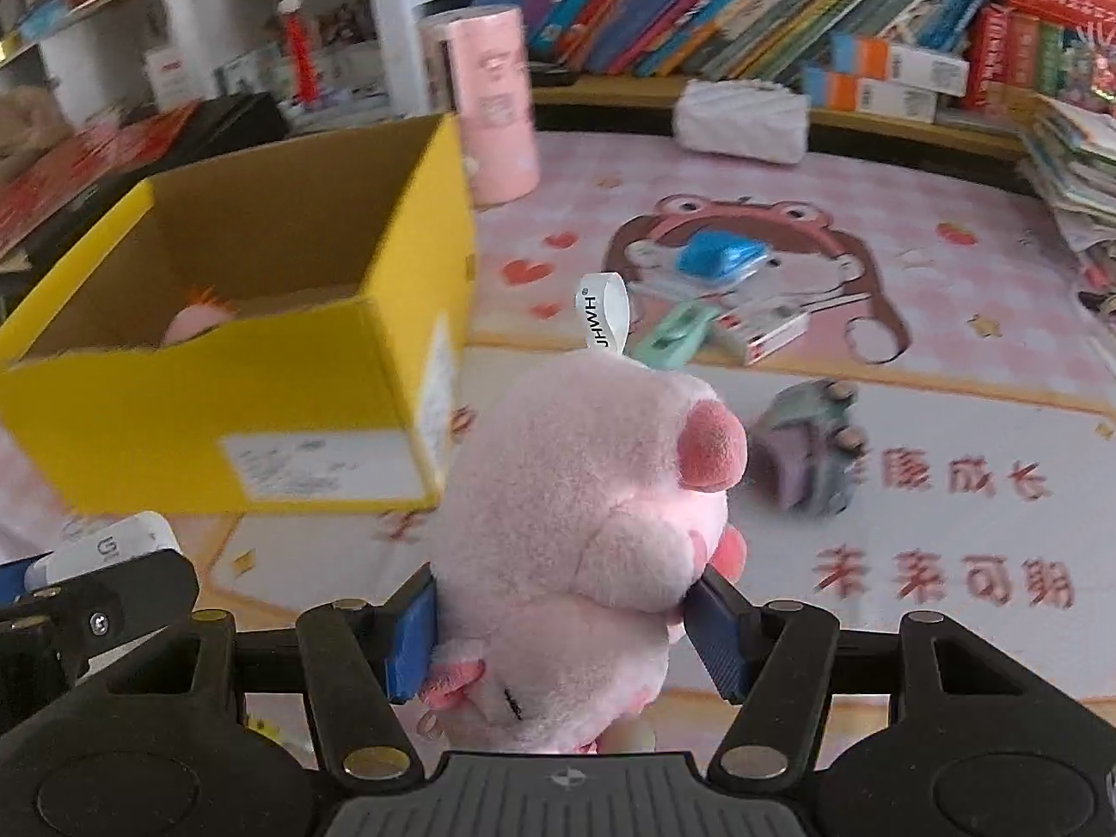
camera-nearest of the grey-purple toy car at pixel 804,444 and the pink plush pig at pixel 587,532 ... pink plush pig
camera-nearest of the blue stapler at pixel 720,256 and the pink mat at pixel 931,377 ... pink mat
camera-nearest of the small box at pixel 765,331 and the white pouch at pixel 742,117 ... small box
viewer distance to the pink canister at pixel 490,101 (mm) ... 455
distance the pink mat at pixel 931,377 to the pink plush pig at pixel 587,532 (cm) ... 31
